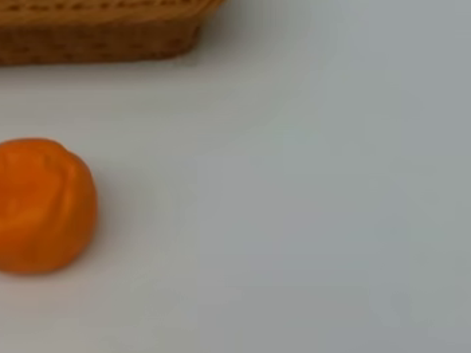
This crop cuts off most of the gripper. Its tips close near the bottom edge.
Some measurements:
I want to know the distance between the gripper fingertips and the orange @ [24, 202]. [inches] 13.0
